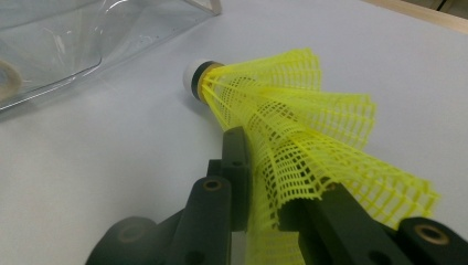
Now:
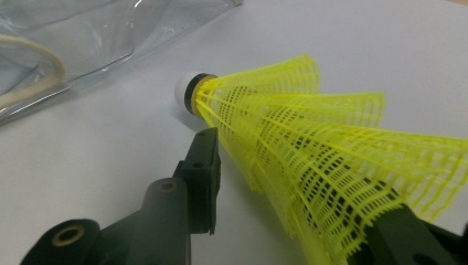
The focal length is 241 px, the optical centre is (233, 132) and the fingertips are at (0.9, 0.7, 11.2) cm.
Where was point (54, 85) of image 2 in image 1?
[9, 97]
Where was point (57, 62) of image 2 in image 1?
[11, 72]
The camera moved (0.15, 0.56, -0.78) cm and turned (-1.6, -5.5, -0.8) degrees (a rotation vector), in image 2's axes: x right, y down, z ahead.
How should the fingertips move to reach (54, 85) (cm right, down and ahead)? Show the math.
In image 1: (9, 97)
Lens distortion: small
Corrected for the turn = (9, 97) rotated by (1.6, 5.5, 0.8) degrees = (48, 90)
Shift in x = 48 - 54 = -6 px, too small to triangulate
Estimated depth ≈ 16.3 cm
Right of the camera ≈ -12.3 cm
Down from the camera ≈ -3.2 cm
From the fingertips = (right, down, depth) - fingertips = (-12.3, -3.2, 16.3) - (0.9, 0.7, 11.2) = (-13.2, -3.9, 5.1) cm
Would the fingertips close on that exact spot? no
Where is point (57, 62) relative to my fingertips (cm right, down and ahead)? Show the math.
In image 1: (11, 72)
Lens distortion: small
Corrected for the turn = (11, 72) rotated by (1.6, 5.5, 0.8) degrees = (50, 67)
Shift in x = 50 - 57 = -7 px, too small to triangulate
Estimated depth ≈ 15.8 cm
Right of the camera ≈ -11.7 cm
Down from the camera ≈ -4.6 cm
From the fingertips = (right, down, depth) - fingertips = (-11.7, -4.6, 15.8) - (0.9, 0.7, 11.2) = (-12.6, -5.3, 4.6) cm
Would the fingertips close on that exact spot? no
